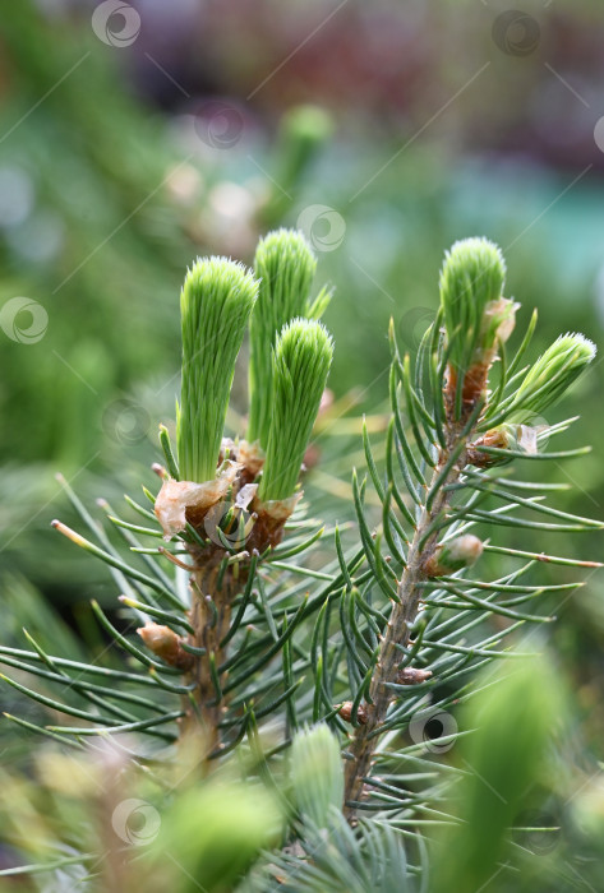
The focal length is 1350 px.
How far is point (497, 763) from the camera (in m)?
0.14
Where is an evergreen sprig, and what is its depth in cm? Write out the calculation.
Location: (208, 357)
Edges: (193, 480), (224, 258)
Size in pixels = √((224 − 193)² + (480 − 258)²) = 224 px
Actual size ≈ 3.0 cm
Distance from the camera = focal length × actual size / size in pixels = 1350 × 3.0 / 224 = 18.1 cm
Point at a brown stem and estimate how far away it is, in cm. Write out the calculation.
Location: (397, 635)
Edges: (347, 815), (459, 425)
Size in pixels = √((459 − 347)² + (815 − 425)²) = 406 px
Actual size ≈ 5.8 cm
Distance from the camera = focal length × actual size / size in pixels = 1350 × 5.8 / 406 = 19.3 cm
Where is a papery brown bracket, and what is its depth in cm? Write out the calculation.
Location: (190, 500)
Edges: (158, 521), (239, 468)
Size in pixels = √((239 − 158)² + (521 − 468)²) = 97 px
Actual size ≈ 1.3 cm
Distance from the camera = focal length × actual size / size in pixels = 1350 × 1.3 / 97 = 18.1 cm
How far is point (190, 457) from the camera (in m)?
0.19
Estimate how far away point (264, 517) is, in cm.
19.7
